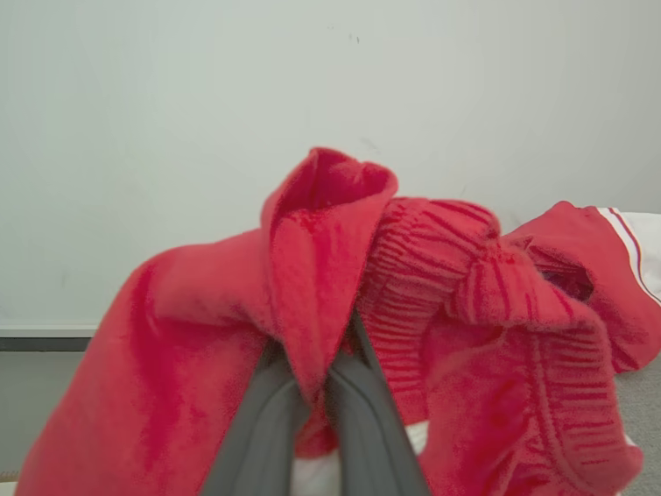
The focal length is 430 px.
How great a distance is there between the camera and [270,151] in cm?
73.4

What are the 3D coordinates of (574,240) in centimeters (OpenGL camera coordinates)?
(19.7, 0.6, -34.5)

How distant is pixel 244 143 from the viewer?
0.731 m

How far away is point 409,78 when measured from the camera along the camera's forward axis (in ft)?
2.215

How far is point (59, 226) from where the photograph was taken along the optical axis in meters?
0.814

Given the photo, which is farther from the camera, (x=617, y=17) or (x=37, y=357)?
(x=37, y=357)

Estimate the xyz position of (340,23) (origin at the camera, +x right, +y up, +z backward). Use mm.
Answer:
(14, 331, -649)

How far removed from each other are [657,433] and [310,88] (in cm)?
61.4

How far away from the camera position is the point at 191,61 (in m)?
0.682

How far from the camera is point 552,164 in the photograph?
717 mm

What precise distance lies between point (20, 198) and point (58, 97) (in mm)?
219

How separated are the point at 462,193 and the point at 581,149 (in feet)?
0.650

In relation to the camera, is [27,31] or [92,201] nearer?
[27,31]

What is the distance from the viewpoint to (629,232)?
0.350 m

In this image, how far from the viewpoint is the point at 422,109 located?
693 mm

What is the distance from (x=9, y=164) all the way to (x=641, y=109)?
1075 millimetres

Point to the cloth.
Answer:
(179, 416)

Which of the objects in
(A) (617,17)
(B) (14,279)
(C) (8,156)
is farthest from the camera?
(B) (14,279)
